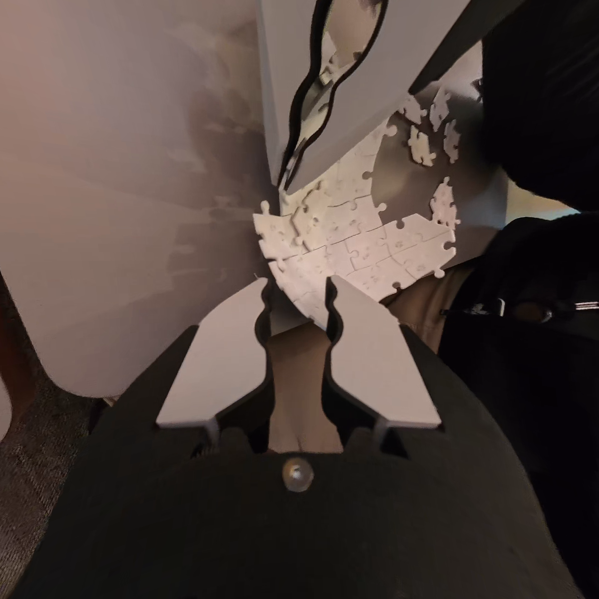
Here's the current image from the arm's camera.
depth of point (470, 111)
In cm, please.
28.2

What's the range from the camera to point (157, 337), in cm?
13.0

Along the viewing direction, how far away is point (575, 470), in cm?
18.9

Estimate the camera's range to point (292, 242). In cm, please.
15.5

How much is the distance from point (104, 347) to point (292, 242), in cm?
11.1

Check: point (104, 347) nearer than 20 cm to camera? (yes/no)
yes

